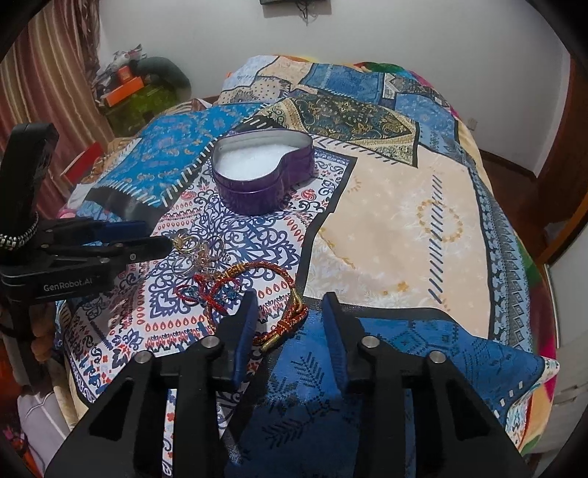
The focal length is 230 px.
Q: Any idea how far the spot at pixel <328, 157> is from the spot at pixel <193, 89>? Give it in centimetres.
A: 176.0
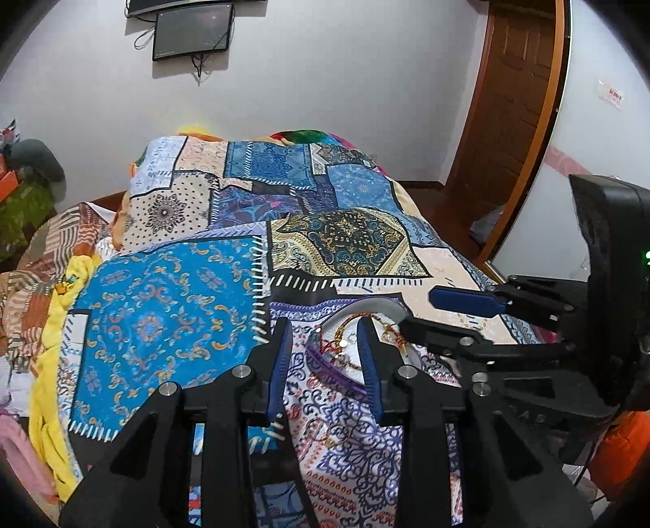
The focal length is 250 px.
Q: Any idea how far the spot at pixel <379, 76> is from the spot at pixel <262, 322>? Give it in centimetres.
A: 167.7
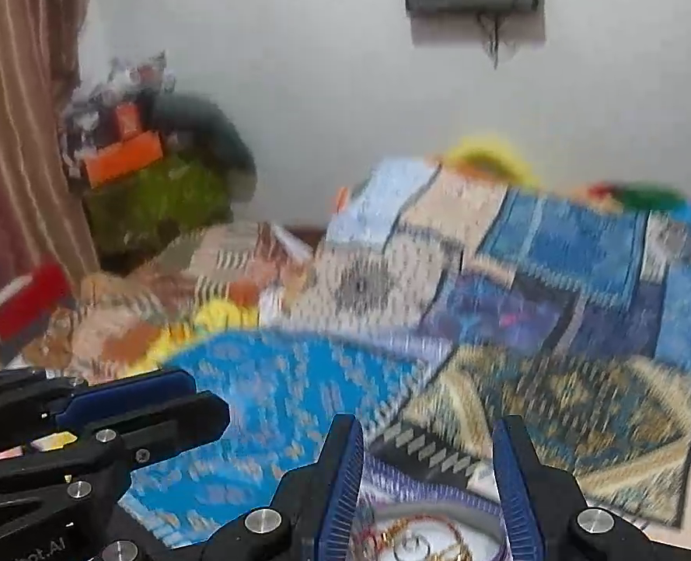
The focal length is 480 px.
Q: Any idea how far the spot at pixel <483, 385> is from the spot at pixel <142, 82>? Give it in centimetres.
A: 172.3
